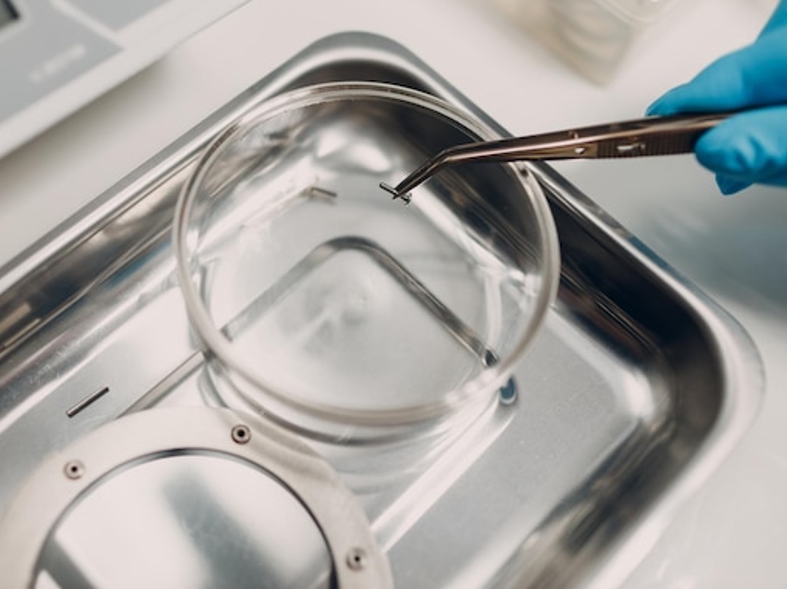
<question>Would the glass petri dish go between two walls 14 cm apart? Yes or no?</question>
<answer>yes</answer>
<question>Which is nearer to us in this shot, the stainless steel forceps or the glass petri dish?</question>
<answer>the stainless steel forceps</answer>
